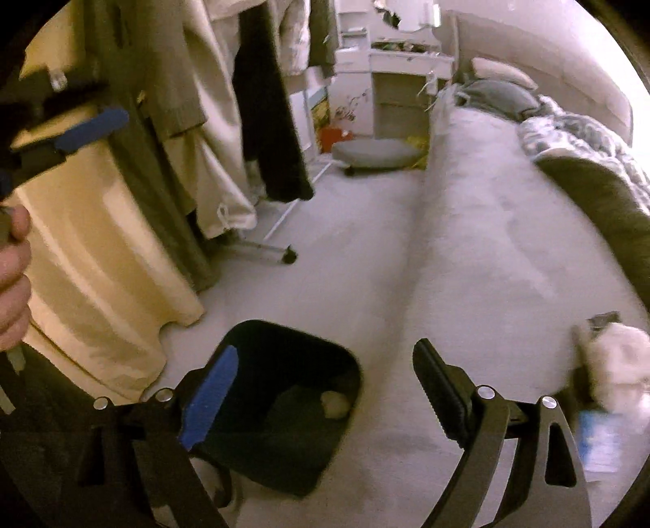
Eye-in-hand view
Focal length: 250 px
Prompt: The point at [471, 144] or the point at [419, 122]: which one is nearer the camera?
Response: point at [471, 144]

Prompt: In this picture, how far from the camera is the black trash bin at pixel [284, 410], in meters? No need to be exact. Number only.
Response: 0.49

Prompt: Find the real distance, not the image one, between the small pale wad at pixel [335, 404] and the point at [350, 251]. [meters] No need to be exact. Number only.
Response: 0.51

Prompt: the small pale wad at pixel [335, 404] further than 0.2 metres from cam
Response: Yes.

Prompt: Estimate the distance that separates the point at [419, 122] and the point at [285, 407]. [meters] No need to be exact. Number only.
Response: 1.67

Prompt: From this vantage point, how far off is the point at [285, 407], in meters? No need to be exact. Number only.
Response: 0.50

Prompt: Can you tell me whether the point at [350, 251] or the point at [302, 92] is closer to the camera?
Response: point at [350, 251]

